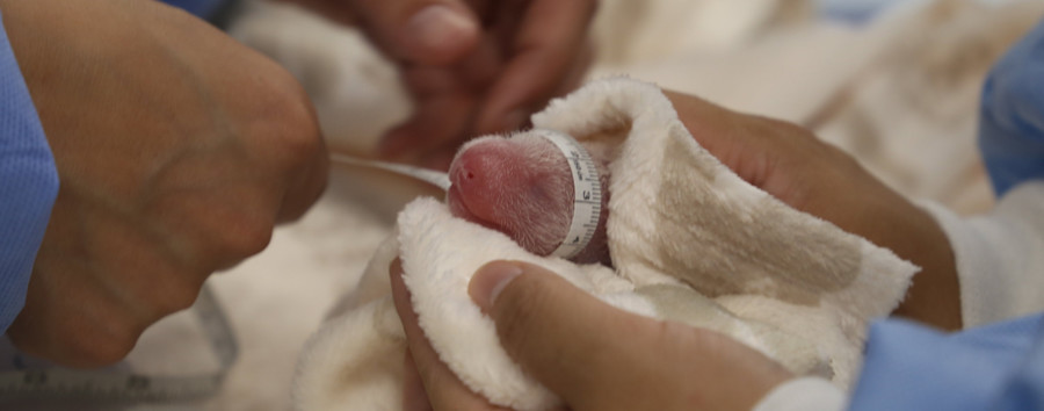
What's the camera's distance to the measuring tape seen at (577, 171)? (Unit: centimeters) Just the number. 21.8
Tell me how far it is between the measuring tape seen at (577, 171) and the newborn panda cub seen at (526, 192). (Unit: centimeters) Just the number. 1.3
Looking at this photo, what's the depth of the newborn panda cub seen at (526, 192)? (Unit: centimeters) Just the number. 21.5
